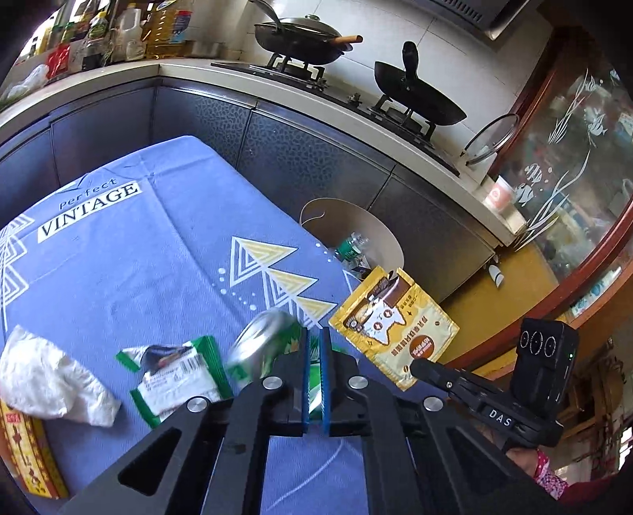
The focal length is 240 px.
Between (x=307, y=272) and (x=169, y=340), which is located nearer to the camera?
(x=169, y=340)

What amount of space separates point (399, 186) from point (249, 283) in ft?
1.438

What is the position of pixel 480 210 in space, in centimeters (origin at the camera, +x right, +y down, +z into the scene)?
(39.8, -14.9, 46.2)

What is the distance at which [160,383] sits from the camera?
0.145 m

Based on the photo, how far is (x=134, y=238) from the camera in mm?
216

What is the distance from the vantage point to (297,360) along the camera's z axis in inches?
3.71

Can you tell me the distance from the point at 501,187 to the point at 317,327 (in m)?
0.583

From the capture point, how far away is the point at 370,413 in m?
0.065

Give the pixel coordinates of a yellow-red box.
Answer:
[23,452]

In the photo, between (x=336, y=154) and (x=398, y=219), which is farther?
(x=398, y=219)

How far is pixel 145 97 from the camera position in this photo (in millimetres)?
456

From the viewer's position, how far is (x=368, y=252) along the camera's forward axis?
50.0 centimetres

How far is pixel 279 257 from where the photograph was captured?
280 millimetres

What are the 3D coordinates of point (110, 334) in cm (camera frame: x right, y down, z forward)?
(-18.0, 5.4, 15.5)

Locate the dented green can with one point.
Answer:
[260,344]

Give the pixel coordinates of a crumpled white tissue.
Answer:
(47,376)

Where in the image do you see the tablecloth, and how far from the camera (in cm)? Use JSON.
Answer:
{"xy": [138, 257], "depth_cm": 20.7}

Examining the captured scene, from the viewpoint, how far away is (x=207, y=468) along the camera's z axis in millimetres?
50

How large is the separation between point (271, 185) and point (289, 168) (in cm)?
7.6

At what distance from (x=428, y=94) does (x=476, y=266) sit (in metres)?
0.483

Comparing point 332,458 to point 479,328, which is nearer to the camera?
point 332,458

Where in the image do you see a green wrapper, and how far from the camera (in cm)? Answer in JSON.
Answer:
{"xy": [178, 376], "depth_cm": 15.4}
